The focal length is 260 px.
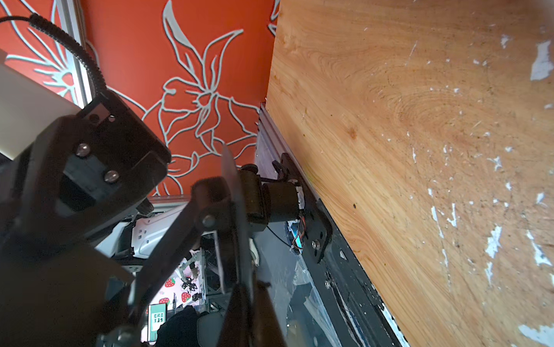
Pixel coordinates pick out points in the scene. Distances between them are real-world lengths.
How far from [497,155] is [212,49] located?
55.9 centimetres

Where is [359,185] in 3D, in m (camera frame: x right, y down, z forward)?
(0.094, 0.011, 0.319)

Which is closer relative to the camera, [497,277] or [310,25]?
[497,277]

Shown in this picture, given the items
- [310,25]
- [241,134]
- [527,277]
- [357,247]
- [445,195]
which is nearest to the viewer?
[527,277]

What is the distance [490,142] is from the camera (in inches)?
7.36

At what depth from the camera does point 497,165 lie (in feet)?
0.607

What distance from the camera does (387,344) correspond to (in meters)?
0.297

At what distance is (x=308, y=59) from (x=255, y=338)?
1.357ft

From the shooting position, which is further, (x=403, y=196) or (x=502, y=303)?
(x=403, y=196)

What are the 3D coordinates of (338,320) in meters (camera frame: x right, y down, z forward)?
(0.079, 0.180, 0.376)

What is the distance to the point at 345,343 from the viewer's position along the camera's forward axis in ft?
1.192

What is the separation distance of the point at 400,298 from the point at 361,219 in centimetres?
7.9

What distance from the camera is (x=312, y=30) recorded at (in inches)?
15.80

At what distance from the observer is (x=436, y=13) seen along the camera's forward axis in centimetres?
21.3

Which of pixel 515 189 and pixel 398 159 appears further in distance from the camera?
pixel 398 159

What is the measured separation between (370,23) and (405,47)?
61mm

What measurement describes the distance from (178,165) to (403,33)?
638 mm

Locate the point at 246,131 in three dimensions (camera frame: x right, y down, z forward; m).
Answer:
(-0.091, -0.114, 0.734)

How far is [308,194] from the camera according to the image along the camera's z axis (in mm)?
438

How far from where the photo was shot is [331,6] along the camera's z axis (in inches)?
13.72

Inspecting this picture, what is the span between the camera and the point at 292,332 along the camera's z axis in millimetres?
534

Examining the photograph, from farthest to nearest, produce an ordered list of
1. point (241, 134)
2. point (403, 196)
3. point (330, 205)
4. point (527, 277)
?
point (241, 134) → point (330, 205) → point (403, 196) → point (527, 277)

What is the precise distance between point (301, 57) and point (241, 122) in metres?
0.308
